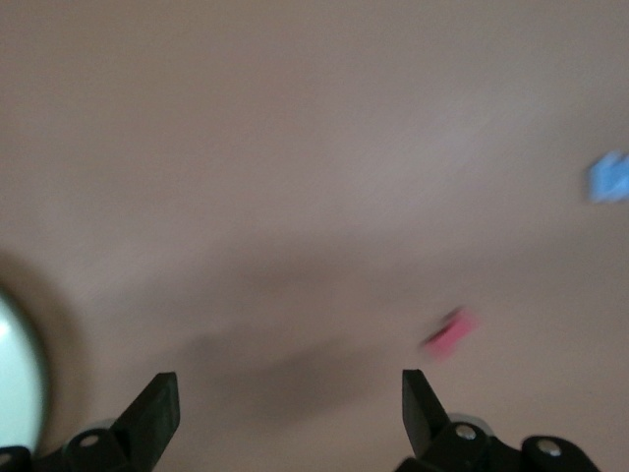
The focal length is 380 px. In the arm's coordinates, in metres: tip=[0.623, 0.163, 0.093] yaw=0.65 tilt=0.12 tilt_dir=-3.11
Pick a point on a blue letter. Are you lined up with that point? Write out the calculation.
Blue letter: pixel (609, 177)
Where the gripper would land: (313, 318)
Gap right in the image ≈ 0.189 m
Gap up in the image ≈ 0.092 m
Image right, in the arm's axes = (cos(yaw), sin(yaw)) = (cos(0.65), sin(0.65)) = (0.796, 0.605)
Image up, in the arm's axes = (-sin(yaw), cos(yaw)) = (-0.605, 0.796)
Move = gap right × image right + gap up × image up = 0.189 × (0.796, 0.605) + 0.092 × (-0.605, 0.796) = (0.095, 0.188) m
Goal = tip + move = (0.623, 0.163) + (0.095, 0.188) = (0.718, 0.351) m
Length of the move = √(0.095² + 0.188²) = 0.211 m
Lined up (within 0.02 m)? 0.211 ≥ 0.02, so no
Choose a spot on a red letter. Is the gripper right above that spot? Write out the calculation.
Red letter: pixel (449, 332)
Where the gripper would land: (313, 318)
Gap right in the image ≈ 0.090 m
Gap up in the image ≈ -0.008 m
Image right, in the arm's axes = (cos(yaw), sin(yaw)) = (cos(0.65), sin(0.65)) = (0.796, 0.605)
Image up, in the arm's axes = (-sin(yaw), cos(yaw)) = (-0.605, 0.796)
Move = gap right × image right + gap up × image up = 0.090 × (0.796, 0.605) + (-0.008) × (-0.605, 0.796) = (0.076, 0.048) m
Goal = tip + move = (0.623, 0.163) + (0.076, 0.048) = (0.699, 0.211) m
Length of the move = √(0.076² + 0.048²) = 0.090 m
Lined up (within 0.02 m)? 0.090 ≥ 0.02, so no
